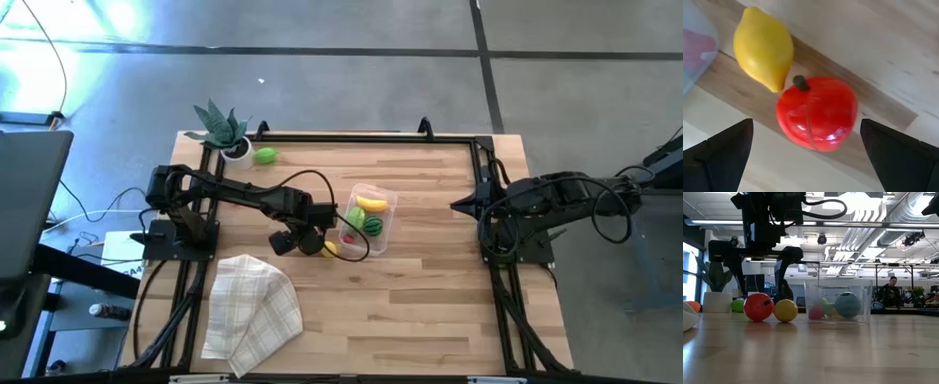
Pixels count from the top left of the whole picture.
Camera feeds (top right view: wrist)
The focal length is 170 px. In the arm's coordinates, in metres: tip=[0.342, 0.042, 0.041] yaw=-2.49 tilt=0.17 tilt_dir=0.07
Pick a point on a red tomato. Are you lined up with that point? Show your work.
Red tomato: at (816, 113)
Spot straight below the gripper: (811, 125)
Gap right in the picture: about 0.003 m
Gap up in the picture: about 0.008 m
Picture right, in the arm's axes = (cos(yaw), sin(yaw)) = (cos(-2.49), sin(-2.49)) = (-0.795, -0.606)
Picture up, in the arm's axes = (-sin(yaw), cos(yaw)) = (0.606, -0.795)
Move = gap right * picture right + gap up * picture up = 0.003 * (-0.795, -0.606) + 0.008 * (0.606, -0.795) = (0.002, -0.008) m
New position = tip + move = (0.342, 0.042) + (0.002, -0.008) = (0.344, 0.034) m
Length of the move = sqrt(0.002^2 + (-0.008)^2) = 0.008 m
Lined up (within 0.02 m)? 0.008 < 0.02, so yes
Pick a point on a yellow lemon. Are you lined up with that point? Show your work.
Yellow lemon: at (764, 48)
Spot straight below the gripper: (811, 125)
Gap right in the picture: about -0.033 m
Gap up in the picture: about 0.049 m
Picture right, in the arm's axes = (cos(yaw), sin(yaw)) = (cos(-2.49), sin(-2.49)) = (-0.795, -0.606)
Picture up, in the arm's axes = (-sin(yaw), cos(yaw)) = (0.606, -0.795)
Move = gap right * picture right + gap up * picture up = -0.033 * (-0.795, -0.606) + 0.049 * (0.606, -0.795) = (0.056, -0.019) m
New position = tip + move = (0.342, 0.042) + (0.056, -0.019) = (0.398, 0.023) m
Length of the move = sqrt(0.056^2 + (-0.019)^2) = 0.059 m
Lined up (within 0.02 m)? 0.059 >= 0.02, so no
